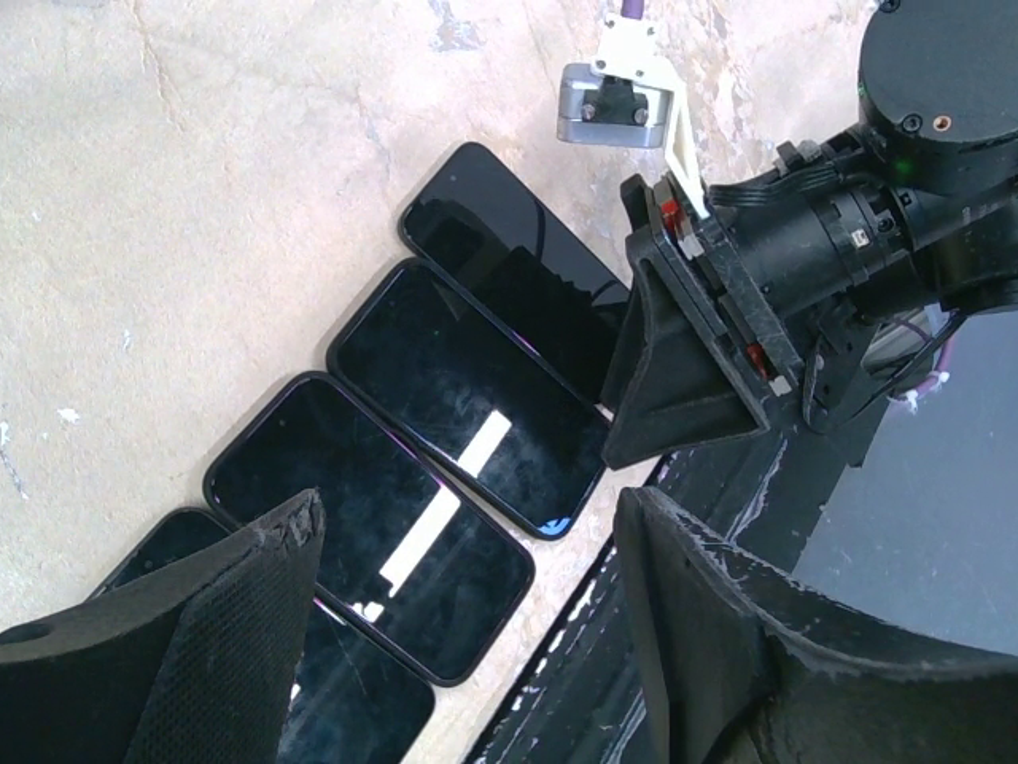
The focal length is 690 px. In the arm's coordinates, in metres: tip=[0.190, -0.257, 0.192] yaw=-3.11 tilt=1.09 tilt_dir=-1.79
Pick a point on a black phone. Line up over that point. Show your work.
Black phone: at (361, 704)
Going straight down, the gripper lands at: (329, 516)
Gap right in the image ≈ 0.017 m
Gap up in the image ≈ -0.081 m
Image right, in the arm's axes = (cos(yaw), sin(yaw)) = (cos(-3.11), sin(-3.11)) = (-1.000, -0.032)
Image up, in the arm's axes = (-sin(yaw), cos(yaw)) = (0.032, -1.000)
Move = gap right × image right + gap up × image up = 0.017 × (-1.000, -0.032) + (-0.081) × (0.032, -1.000) = (-0.020, 0.080) m
New position = tip + move = (0.190, -0.257) + (-0.020, 0.080) = (0.170, -0.177) m
Length of the move = √((-0.020)² + 0.080²) = 0.082 m
Lined up already (within 0.02 m)? 0.082 ≥ 0.02, so no
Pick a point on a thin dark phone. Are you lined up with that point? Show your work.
Thin dark phone: at (477, 226)
Going straight down, the gripper lands at: (329, 516)
Gap right in the image ≈ 0.065 m
Gap up in the image ≈ 0.147 m
Image right, in the arm's axes = (cos(yaw), sin(yaw)) = (cos(-3.11), sin(-3.11)) = (-1.000, -0.032)
Image up, in the arm's axes = (-sin(yaw), cos(yaw)) = (0.032, -1.000)
Move = gap right × image right + gap up × image up = 0.065 × (-1.000, -0.032) + 0.147 × (0.032, -1.000) = (-0.060, -0.149) m
New position = tip + move = (0.190, -0.257) + (-0.060, -0.149) = (0.130, -0.406) m
Length of the move = √((-0.060)² + (-0.149)²) = 0.161 m
Lined up (within 0.02 m)? 0.161 ≥ 0.02, so no
